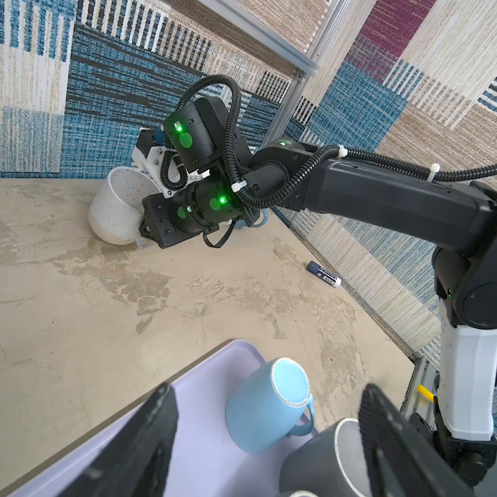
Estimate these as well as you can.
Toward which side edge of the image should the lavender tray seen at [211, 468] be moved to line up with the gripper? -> right
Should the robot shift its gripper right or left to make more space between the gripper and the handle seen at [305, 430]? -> left
